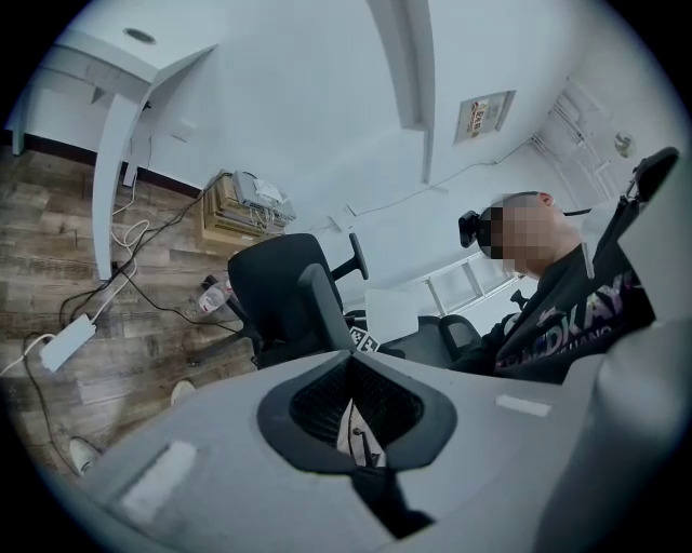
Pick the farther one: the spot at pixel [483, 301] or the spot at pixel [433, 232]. the spot at pixel [433, 232]
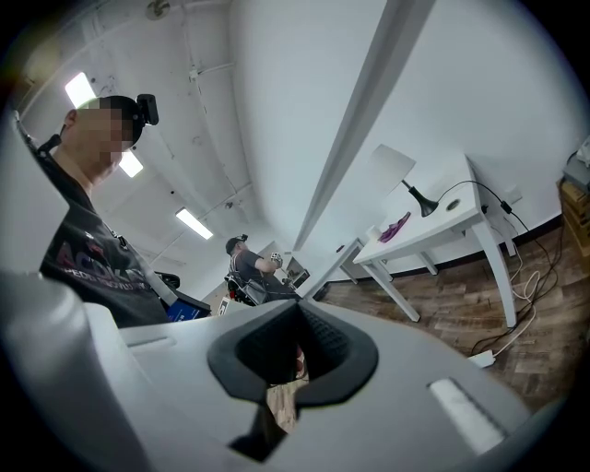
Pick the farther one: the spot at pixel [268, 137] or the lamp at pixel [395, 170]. the spot at pixel [268, 137]
